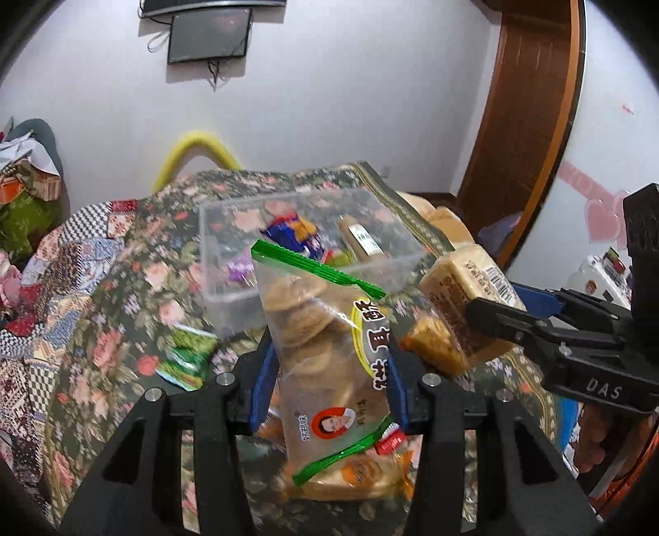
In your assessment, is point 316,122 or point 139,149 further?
point 316,122

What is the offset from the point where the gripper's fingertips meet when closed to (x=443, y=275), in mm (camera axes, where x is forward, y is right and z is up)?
(15, 70, 30)

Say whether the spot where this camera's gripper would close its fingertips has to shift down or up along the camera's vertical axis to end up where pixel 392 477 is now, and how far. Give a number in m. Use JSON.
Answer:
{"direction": "down", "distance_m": 0.119}

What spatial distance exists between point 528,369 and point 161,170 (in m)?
1.582

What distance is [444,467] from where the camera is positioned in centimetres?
4.2

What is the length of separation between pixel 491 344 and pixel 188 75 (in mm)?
1444

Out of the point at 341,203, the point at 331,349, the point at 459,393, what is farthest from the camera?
the point at 341,203

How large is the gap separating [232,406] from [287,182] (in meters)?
0.683

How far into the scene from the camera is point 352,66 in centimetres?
112.5

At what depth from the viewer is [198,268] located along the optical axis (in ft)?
1.019

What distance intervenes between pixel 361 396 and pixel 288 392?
29mm

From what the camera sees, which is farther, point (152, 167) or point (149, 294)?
point (152, 167)

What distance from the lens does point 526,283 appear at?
3.463 feet

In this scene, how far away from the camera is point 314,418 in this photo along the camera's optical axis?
89 millimetres

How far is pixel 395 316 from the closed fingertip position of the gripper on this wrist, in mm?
185

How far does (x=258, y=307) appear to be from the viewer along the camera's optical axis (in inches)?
9.28

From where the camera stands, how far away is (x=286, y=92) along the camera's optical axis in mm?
1118

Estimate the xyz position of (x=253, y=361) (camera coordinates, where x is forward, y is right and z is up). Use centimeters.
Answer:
(8.7, -2.9, -3.5)

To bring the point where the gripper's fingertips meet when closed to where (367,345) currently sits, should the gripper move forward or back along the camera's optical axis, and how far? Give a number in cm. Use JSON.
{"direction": "back", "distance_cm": 3.6}

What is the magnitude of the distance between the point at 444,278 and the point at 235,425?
0.136 m

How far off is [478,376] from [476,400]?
228 mm

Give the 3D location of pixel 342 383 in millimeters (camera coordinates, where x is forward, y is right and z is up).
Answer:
(90, 4, -45)

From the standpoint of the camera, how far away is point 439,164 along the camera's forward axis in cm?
190.5

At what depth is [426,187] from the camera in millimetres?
2027

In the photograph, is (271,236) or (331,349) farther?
(271,236)

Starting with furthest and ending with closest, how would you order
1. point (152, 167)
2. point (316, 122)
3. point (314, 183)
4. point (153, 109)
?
point (316, 122), point (152, 167), point (153, 109), point (314, 183)

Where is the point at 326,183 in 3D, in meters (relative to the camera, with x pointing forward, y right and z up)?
(0.587, -0.009, 0.199)
